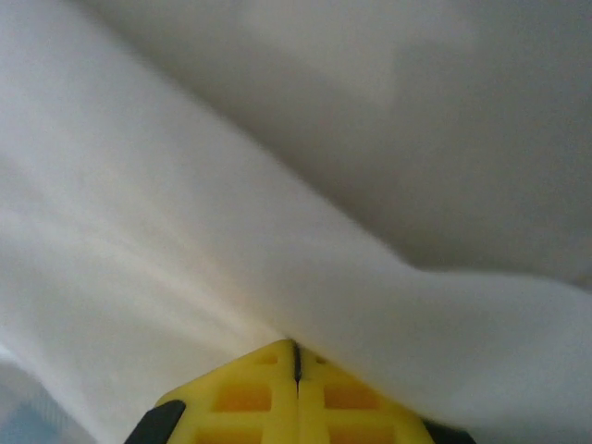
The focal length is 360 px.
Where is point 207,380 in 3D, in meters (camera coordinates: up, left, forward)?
(-0.031, 0.016, 0.070)

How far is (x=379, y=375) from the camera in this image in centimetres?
7.1

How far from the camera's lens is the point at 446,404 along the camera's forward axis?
71 mm

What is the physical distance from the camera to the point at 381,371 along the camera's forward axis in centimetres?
7.3

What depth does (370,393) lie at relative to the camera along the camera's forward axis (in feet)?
0.228

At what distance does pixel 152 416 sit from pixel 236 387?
17mm

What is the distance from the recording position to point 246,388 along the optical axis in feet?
0.235

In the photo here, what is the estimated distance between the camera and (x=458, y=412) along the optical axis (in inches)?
2.74

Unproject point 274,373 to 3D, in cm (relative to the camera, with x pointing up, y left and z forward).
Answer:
(-3.0, 0.4, 7.3)

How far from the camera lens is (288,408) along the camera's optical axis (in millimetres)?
62

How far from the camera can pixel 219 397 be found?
0.227 ft

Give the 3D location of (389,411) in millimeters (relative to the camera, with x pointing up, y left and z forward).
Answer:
(-32, -17, 61)

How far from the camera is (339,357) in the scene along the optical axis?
0.079 m
